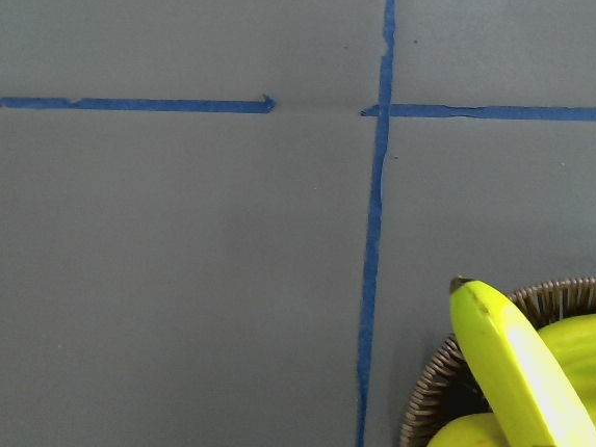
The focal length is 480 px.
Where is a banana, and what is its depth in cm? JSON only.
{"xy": [535, 402], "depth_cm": 22.4}
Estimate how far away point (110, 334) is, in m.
0.368
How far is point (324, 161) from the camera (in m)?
0.370
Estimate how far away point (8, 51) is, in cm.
43.4
